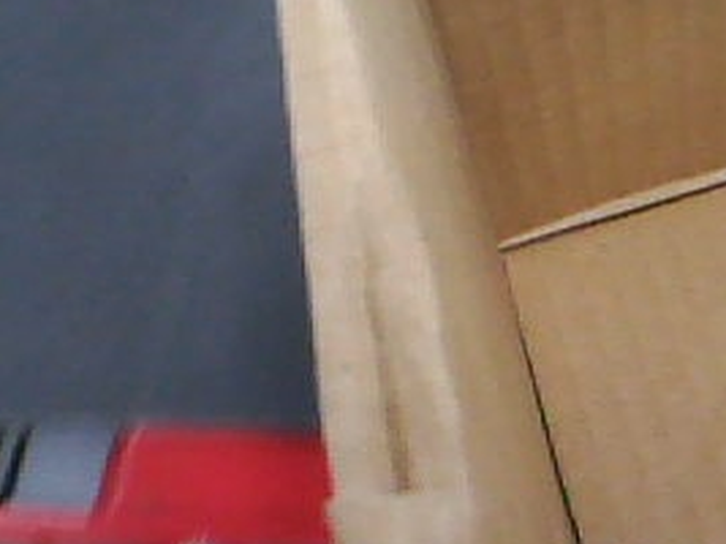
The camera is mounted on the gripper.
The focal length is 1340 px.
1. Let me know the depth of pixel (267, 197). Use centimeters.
55.9 cm
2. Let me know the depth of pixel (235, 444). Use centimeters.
47.8 cm
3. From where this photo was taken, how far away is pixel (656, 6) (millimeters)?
277 mm
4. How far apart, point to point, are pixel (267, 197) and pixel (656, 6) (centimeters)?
30.0 cm
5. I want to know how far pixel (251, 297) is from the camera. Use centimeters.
52.8 cm
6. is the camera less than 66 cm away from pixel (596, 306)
Yep
